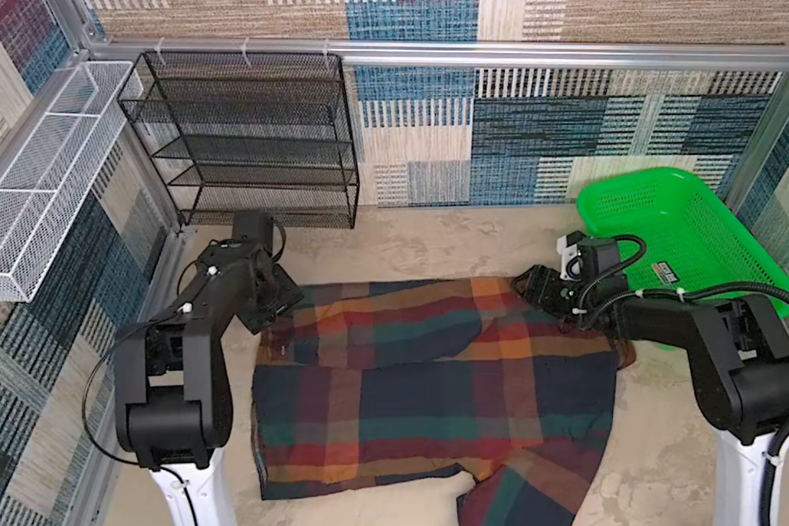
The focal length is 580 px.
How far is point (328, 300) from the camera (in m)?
1.084
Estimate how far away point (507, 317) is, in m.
1.044
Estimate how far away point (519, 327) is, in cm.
103.2
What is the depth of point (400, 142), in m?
1.150
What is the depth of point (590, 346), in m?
0.997
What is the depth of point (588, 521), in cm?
84.2
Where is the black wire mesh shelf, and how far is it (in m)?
(234, 138), 1.128 m
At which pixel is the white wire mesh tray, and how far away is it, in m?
(16, 236), 0.731 m
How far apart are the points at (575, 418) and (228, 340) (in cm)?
61.5
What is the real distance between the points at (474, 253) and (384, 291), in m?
0.206
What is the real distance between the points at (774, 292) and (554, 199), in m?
0.739
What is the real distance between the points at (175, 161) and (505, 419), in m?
0.815
